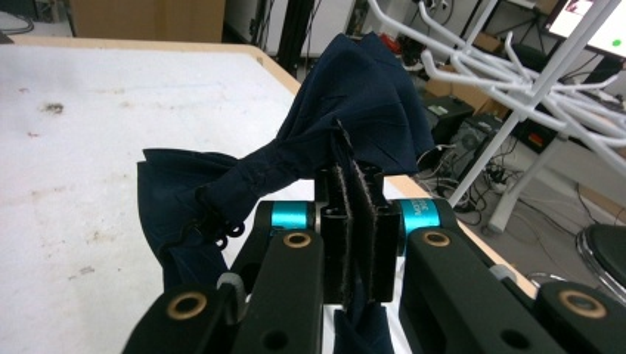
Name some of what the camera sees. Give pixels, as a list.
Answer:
- bow tie [347, 111]

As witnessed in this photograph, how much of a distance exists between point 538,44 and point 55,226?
327.9 cm

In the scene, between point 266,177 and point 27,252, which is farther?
point 27,252

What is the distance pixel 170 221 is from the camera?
140mm

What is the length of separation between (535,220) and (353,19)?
7.065 ft

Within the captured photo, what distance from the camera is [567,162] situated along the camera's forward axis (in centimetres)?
145.6

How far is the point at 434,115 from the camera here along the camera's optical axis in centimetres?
147.3

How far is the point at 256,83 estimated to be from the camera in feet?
1.84

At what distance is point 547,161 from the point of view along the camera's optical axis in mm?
1480

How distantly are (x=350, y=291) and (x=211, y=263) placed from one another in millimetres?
73

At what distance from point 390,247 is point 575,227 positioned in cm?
217.5

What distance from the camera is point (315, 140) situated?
0.402ft

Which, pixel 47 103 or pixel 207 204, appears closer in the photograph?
pixel 207 204

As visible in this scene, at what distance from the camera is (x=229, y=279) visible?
6.7 centimetres

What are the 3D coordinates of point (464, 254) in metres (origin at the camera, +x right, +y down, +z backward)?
(0.031, 0.016, -0.064)

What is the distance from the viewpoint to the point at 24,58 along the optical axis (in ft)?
1.42

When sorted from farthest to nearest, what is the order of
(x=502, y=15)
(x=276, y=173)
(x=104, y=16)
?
(x=502, y=15)
(x=104, y=16)
(x=276, y=173)

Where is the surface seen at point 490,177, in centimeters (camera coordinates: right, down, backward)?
(107.6, 0.0, -191.7)
